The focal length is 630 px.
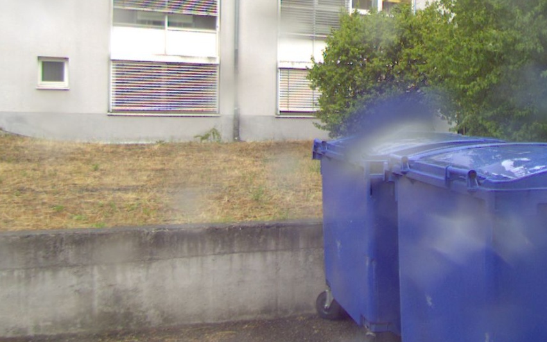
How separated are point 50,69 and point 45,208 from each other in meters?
11.4

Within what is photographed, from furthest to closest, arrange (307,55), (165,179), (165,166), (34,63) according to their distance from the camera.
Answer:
(34,63) → (307,55) → (165,166) → (165,179)

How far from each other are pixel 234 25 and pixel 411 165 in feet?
48.1

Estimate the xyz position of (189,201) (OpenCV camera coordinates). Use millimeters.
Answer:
(-739, 253, 5835)

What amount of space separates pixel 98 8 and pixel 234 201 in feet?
38.2

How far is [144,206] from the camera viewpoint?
18.0 feet

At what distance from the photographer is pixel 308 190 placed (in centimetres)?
645

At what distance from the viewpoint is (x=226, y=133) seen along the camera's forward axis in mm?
17180

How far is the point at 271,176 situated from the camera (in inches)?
309

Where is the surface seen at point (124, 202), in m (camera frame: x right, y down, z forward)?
(-1.29, 0.25, 5.78)

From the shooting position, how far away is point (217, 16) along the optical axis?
16895 millimetres

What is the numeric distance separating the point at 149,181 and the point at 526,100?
189 inches

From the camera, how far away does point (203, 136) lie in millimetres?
15966

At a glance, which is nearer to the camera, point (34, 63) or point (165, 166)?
point (165, 166)

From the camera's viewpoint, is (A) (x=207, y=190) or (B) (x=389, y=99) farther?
(B) (x=389, y=99)

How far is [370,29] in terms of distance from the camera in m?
13.5

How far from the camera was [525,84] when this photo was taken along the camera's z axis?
318 inches

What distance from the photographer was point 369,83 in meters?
14.1

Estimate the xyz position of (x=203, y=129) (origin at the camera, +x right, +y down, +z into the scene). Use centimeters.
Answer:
(-171, -100, 1599)

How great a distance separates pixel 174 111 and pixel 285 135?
142 inches

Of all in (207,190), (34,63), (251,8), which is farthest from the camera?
(251,8)

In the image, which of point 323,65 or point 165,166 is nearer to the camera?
point 165,166

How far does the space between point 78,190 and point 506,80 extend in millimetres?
6419
